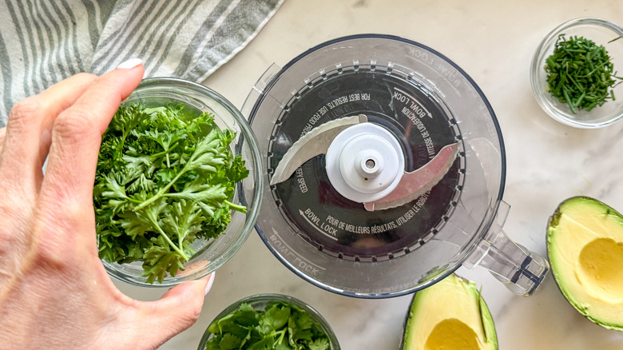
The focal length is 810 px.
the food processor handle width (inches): 1
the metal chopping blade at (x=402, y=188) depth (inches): 21
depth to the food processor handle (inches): 22
